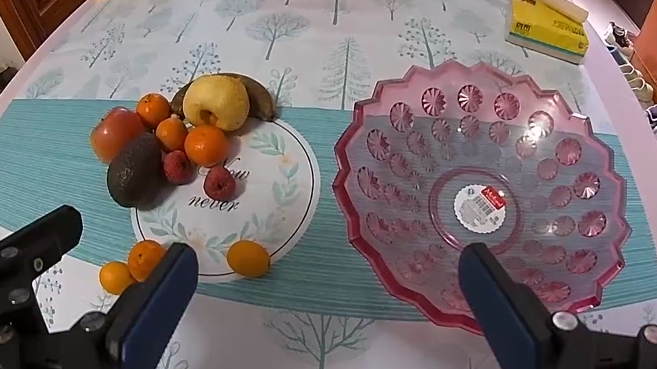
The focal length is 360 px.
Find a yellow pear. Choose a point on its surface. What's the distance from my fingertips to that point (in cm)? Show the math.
Where the fingertips would meet: at (331, 244), depth ≈ 12.9 cm
Yellow pear: at (215, 99), depth ≈ 35.0 cm
Forward = object depth − fingertip depth = 35.0 − 12.9 = 22.1 cm
Right of the fingertips ≈ -11.7 cm
Down from the fingertips ≈ -8.4 cm
Total distance = √(forward² + right² + down²) = √(22.1² + (-11.7)² + (-8.4)²) = 26.4 cm
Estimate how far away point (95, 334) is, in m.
0.065
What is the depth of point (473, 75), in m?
0.351
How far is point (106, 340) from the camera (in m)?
0.065
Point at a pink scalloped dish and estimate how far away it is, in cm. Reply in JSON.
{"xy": [452, 157], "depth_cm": 35.2}
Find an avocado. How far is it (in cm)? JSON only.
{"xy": [133, 176], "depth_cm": 30.6}
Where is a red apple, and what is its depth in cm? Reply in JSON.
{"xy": [121, 125], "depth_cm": 34.2}
